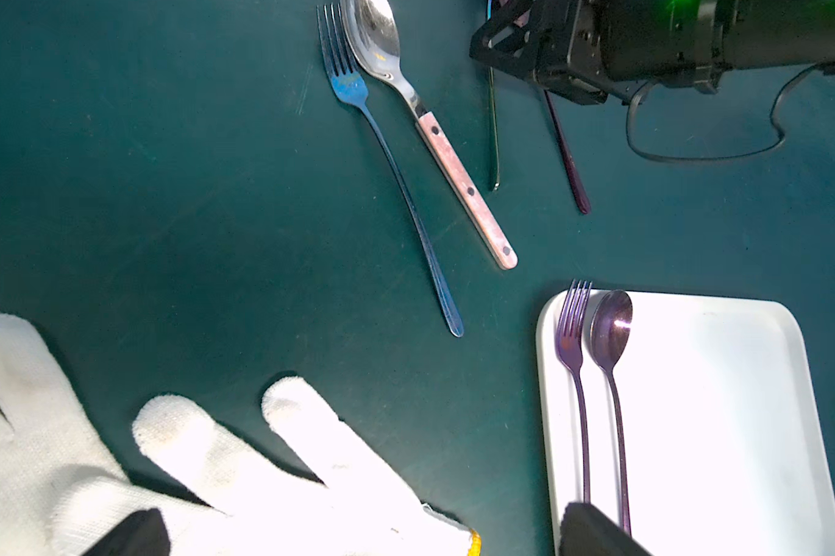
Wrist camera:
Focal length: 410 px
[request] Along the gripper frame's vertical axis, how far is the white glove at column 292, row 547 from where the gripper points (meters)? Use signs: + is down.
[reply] 0.118
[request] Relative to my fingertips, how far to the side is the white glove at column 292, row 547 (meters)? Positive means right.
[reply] -0.036
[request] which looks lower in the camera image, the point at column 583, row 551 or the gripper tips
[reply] the point at column 583, row 551
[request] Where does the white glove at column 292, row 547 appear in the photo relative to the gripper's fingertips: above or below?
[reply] below
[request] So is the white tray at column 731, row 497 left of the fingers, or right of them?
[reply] right
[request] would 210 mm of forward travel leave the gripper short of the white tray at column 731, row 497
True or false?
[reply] false
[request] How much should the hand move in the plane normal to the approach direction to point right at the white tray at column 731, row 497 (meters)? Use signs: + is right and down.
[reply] 0.293, 0.207
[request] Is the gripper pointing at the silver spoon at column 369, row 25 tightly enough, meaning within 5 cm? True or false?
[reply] false
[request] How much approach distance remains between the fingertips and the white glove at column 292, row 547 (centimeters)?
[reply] 6.2
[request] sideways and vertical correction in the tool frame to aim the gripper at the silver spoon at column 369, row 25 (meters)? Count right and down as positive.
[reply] 0.003, -0.102
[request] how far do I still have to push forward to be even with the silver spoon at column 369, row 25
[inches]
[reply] 9.2
